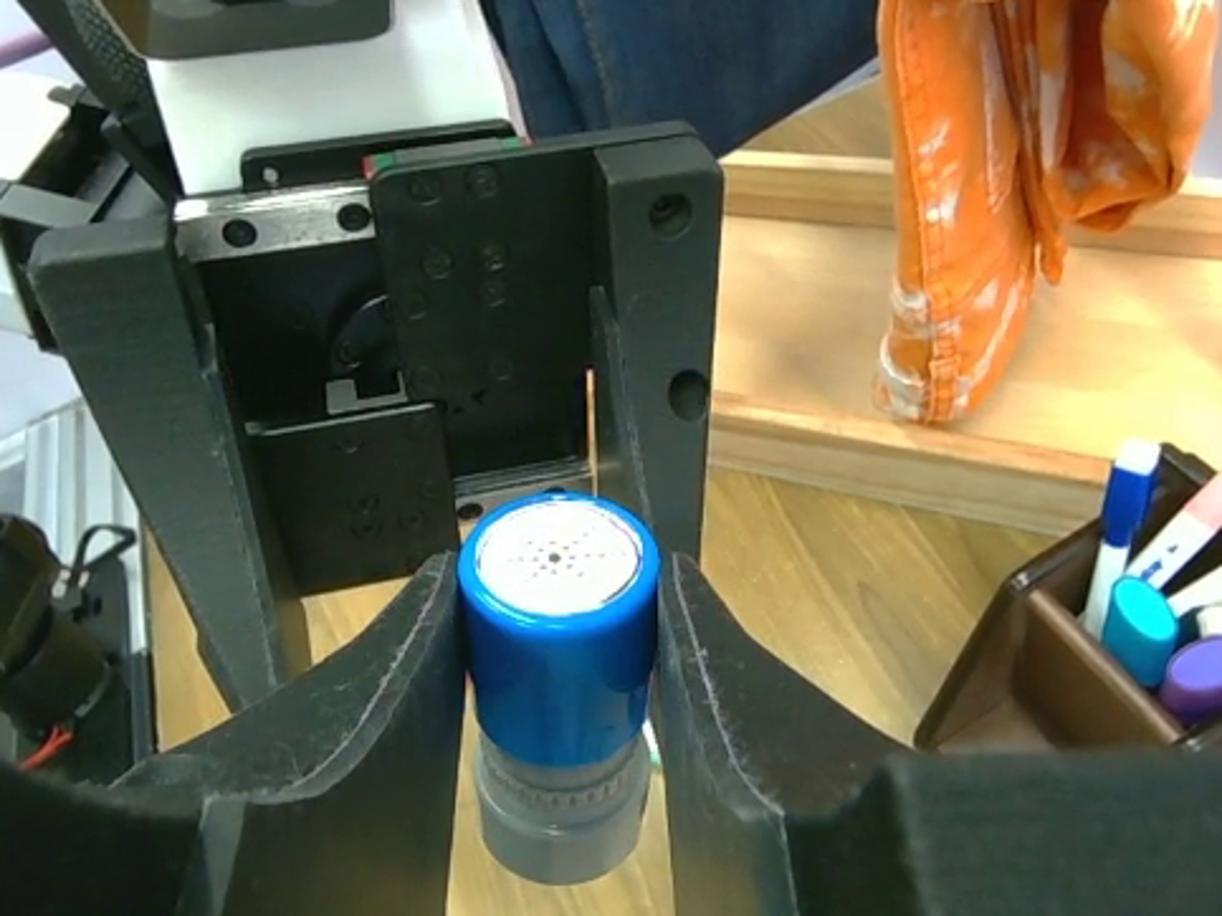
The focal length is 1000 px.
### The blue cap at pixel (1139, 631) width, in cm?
2.2 cm

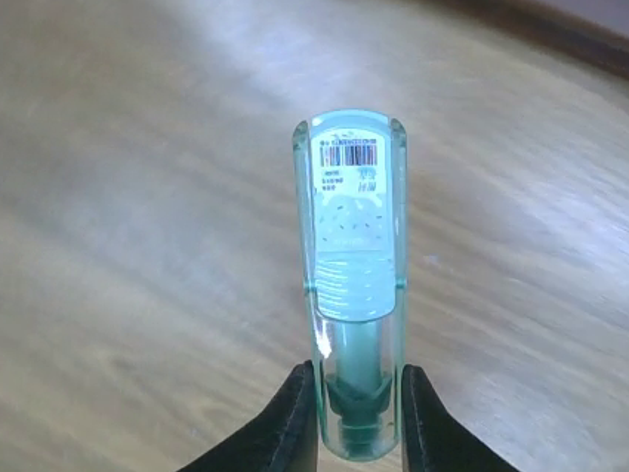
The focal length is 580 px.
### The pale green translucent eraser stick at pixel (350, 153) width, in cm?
2.4 cm

